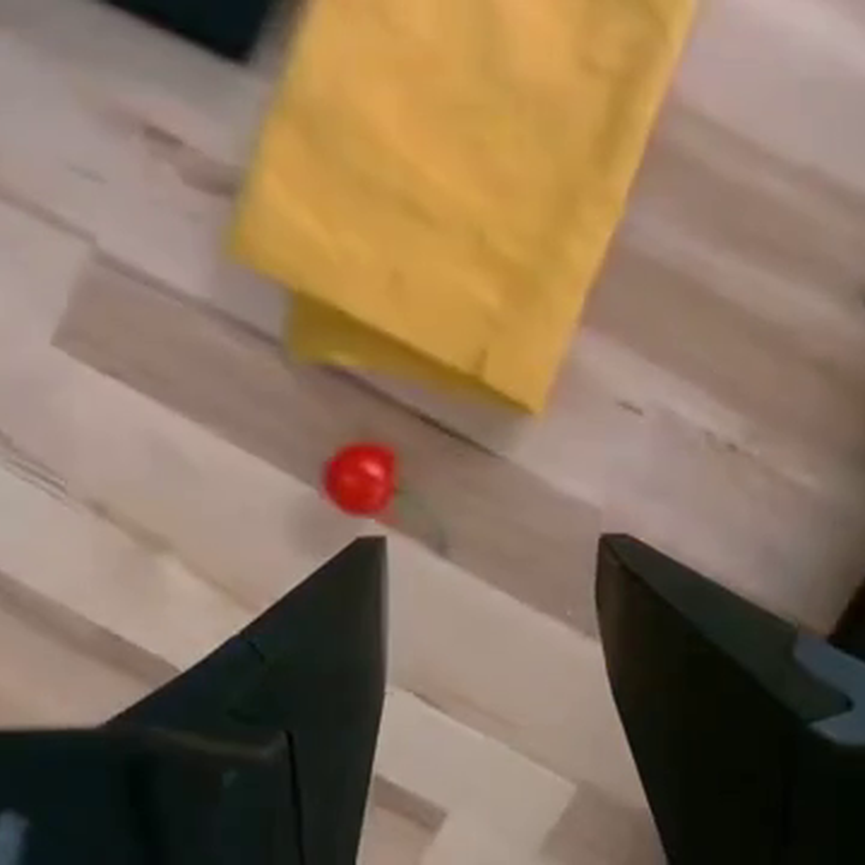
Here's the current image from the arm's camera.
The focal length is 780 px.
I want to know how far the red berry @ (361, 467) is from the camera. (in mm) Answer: 270
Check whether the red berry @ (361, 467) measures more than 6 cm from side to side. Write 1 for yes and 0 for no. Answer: 0
